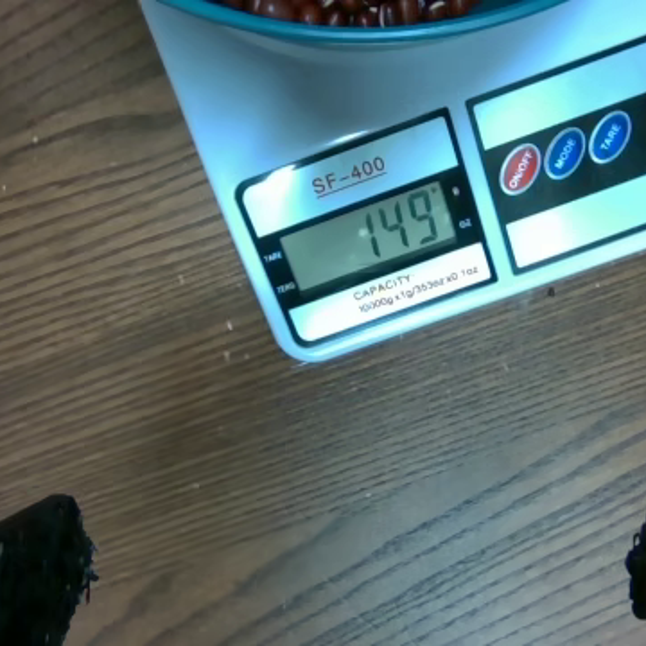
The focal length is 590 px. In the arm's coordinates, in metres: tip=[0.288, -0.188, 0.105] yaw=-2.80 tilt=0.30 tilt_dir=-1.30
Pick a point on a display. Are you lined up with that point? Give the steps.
Display: at (384, 232)
Going straight down, the gripper lands at: (364, 368)
Error right in the picture ≈ 0.006 m
Error up in the picture ≈ 0.048 m
Picture right, in the arm's axes = (cos(yaw), sin(yaw)) = (cos(-2.80), sin(-2.80)) = (-0.942, -0.335)
Picture up, in the arm's axes = (-sin(yaw), cos(yaw)) = (0.335, -0.942)
Move = error right × picture right + error up × picture up = 0.006 × (-0.942, -0.335) + 0.048 × (0.335, -0.942) = (0.010, -0.047) m
New position = tip + move = (0.288, -0.188) + (0.010, -0.047) = (0.298, -0.235) m
Distance to move = √(0.010² + (-0.047)²) = 0.048 m
Lined up (within 0.02 m)? 0.048 ≥ 0.02, so no
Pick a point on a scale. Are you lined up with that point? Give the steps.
Scale: at (440, 171)
Going straight down, the gripper lands at: (364, 368)
Error right in the picture ≈ 0.023 m
Error up in the picture ≈ 0.066 m
Picture right, in the arm's axes = (cos(yaw), sin(yaw)) = (cos(-2.80), sin(-2.80)) = (-0.942, -0.335)
Picture up, in the arm's axes = (-sin(yaw), cos(yaw)) = (0.335, -0.942)
Move = error right × picture right + error up × picture up = 0.023 × (-0.942, -0.335) + 0.066 × (0.335, -0.942) = (0.000, -0.070) m
New position = tip + move = (0.288, -0.188) + (0.000, -0.070) = (0.288, -0.258) m
Distance to move = √(0.000² + (-0.070)²) = 0.070 m
Lined up (within 0.02 m)? 0.070 ≥ 0.02, so no
